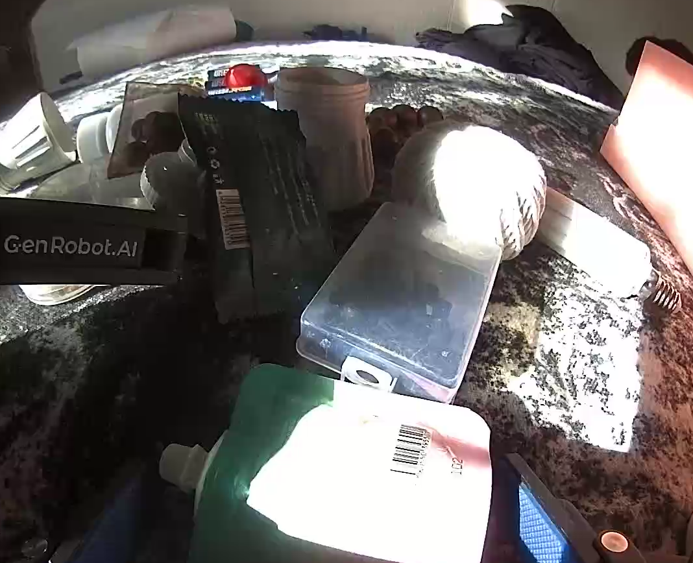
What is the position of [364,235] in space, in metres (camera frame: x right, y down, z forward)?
(0.006, -0.016, 0.136)

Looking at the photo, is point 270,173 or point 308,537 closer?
point 308,537

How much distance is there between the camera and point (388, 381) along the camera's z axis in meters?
0.10

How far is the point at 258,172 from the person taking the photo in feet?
0.44

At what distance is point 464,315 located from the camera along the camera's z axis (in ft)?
0.38

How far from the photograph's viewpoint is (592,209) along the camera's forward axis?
21.3 centimetres

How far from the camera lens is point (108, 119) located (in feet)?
0.61

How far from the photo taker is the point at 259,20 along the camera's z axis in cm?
56.8

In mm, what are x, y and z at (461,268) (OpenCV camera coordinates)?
(38, -5, 129)

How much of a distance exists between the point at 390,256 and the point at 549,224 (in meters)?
0.10

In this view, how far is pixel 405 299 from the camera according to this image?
0.386 feet

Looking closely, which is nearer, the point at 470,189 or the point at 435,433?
the point at 435,433

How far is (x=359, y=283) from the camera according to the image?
121 mm

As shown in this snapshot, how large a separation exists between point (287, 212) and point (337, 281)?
0.03 m

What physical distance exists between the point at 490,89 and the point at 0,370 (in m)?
0.45

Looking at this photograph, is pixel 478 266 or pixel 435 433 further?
pixel 478 266

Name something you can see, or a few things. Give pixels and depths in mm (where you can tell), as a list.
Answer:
- clear plastic box [405, 296]
- yarn ball [483, 179]: 138 mm
- dark snack wrapper [262, 205]: 131 mm

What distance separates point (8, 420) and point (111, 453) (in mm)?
48
